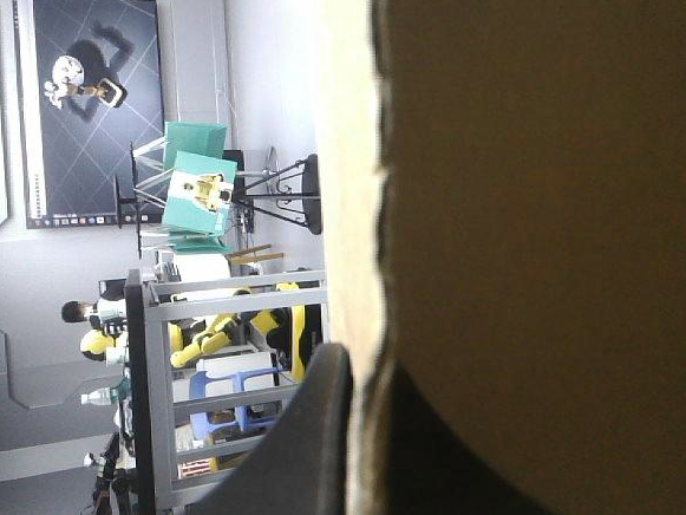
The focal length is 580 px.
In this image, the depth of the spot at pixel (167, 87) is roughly 188 inches.
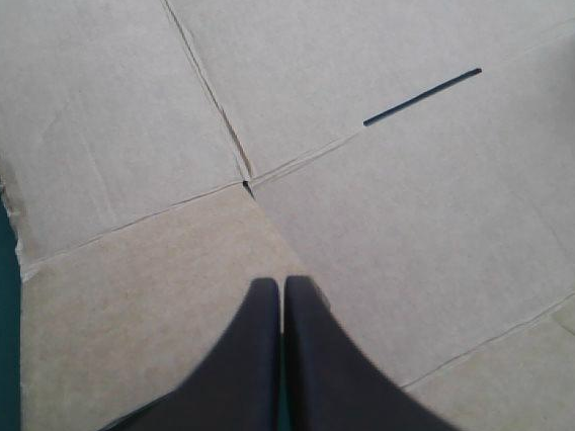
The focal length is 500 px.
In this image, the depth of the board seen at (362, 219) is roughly 9 inches.
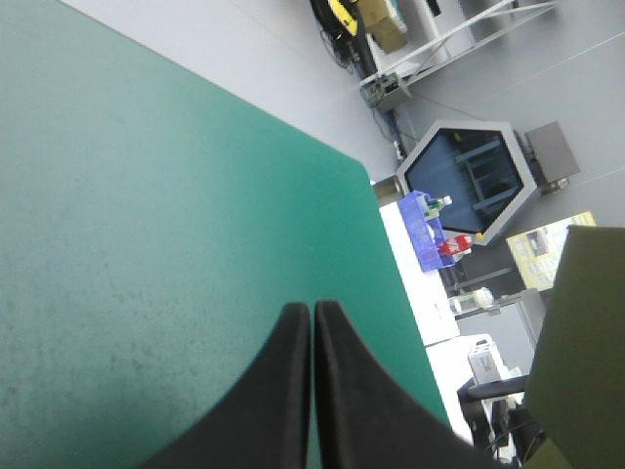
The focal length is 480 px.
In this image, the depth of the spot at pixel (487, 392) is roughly 47 inches.
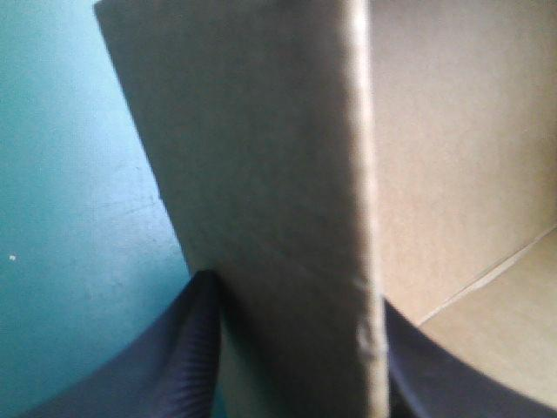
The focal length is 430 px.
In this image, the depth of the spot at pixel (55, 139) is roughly 13 inches.
